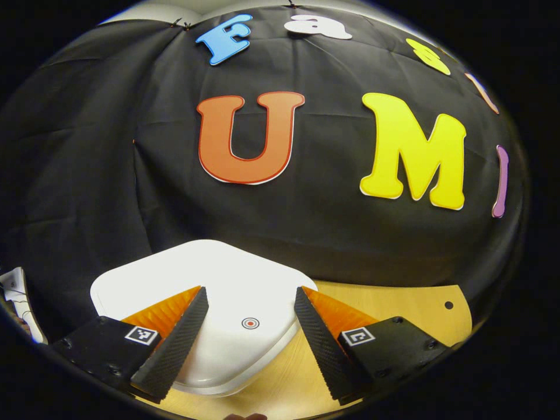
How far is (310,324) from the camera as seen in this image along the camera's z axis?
10.0 centimetres

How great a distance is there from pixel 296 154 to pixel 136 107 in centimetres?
63.1

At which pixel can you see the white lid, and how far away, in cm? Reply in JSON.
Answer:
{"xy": [235, 274], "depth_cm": 17.5}

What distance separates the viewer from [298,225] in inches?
18.75

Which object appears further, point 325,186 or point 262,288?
point 325,186

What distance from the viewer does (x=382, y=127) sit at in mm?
369

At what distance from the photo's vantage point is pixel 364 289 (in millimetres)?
521

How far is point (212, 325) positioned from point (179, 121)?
0.60 m

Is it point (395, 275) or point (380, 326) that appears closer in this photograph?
point (380, 326)

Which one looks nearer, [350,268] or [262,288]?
[262,288]

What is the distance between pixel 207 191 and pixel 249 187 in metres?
0.13

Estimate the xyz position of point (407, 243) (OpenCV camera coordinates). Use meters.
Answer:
(0.362, 0.101, 0.429)

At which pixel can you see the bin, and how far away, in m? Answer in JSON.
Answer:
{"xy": [212, 291], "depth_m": 0.148}

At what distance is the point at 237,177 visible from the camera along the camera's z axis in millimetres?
465

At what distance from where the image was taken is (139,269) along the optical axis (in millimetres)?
159

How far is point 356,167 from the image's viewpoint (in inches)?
16.24

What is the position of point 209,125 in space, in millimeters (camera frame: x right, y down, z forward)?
(-192, -277, 451)

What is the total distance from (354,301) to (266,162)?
51.5 centimetres

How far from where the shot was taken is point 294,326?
0.420ft
